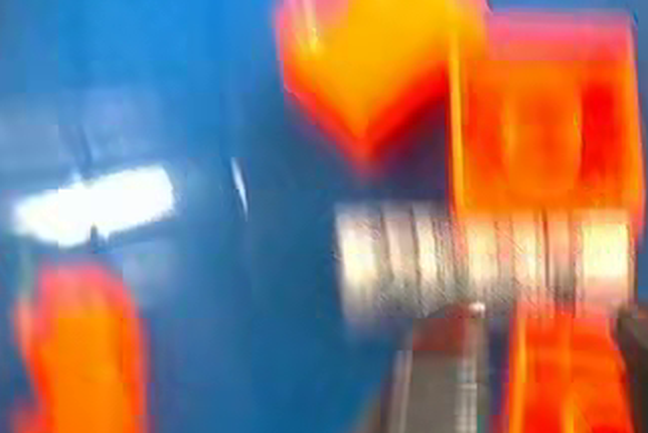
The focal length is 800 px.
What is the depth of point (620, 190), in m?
0.139
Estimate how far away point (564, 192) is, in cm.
13.8
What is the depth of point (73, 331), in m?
0.126
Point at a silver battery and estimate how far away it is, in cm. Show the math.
Pixel: (411, 260)
Edges: (339, 266), (632, 253)
Apparent size = √((632 − 339)² + (266 − 253)²) = 293 px
Real size ≈ 5.0 cm
Depth = focal length × real size / apparent size = 800 × 5.0 / 293 = 13.7 cm
